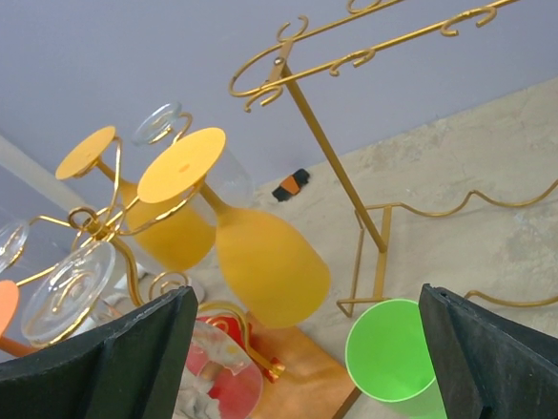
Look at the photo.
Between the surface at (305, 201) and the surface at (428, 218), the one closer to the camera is the surface at (428, 218).
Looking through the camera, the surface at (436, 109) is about 0.692 m away.
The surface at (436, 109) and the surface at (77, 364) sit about 0.716 m from each other.
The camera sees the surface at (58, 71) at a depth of 0.709 m.
